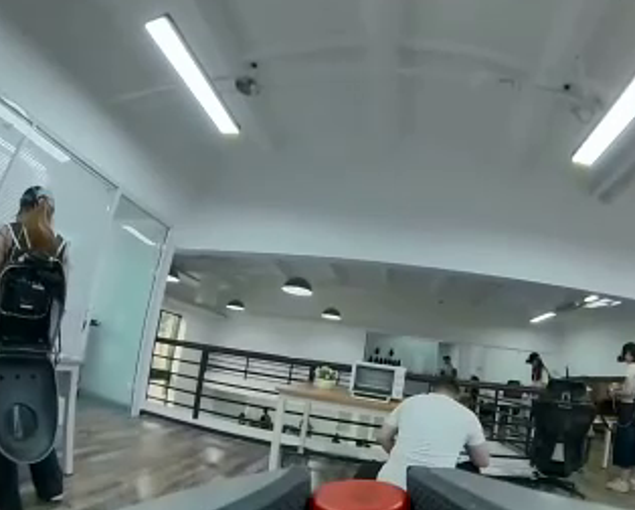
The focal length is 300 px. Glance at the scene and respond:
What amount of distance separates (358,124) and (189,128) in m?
2.09

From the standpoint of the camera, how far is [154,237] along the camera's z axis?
360.7cm

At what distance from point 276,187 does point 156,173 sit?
4.673ft

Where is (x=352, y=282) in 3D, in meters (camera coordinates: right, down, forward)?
(0.597, 0.454, 5.153)

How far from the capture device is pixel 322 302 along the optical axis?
5229 millimetres

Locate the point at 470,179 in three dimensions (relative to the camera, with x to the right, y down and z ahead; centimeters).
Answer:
(177.8, -96.4, 341.3)

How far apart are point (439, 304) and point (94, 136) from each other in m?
5.18

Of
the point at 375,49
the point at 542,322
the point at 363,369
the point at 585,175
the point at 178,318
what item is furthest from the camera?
the point at 178,318

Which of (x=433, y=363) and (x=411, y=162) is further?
(x=433, y=363)

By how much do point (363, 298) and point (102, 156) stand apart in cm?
413.8

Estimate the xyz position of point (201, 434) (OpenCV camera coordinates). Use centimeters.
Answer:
(-132.0, 187.3, 286.0)

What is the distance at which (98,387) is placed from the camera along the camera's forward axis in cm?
309.3

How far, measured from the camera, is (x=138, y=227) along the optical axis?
3390 millimetres

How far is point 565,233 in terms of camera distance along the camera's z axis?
2955mm

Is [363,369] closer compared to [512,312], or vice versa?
[363,369]

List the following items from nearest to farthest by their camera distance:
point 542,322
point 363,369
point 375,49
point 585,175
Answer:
point 363,369 < point 375,49 < point 585,175 < point 542,322

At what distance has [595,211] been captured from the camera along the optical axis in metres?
2.96

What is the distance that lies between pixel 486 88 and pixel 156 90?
10.124 feet

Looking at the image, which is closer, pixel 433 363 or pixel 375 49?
pixel 375 49

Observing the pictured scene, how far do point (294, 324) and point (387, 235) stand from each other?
259.1 centimetres

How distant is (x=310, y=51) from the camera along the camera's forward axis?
2826mm

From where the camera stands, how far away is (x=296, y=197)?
12.416ft

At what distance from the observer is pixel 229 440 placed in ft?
9.27
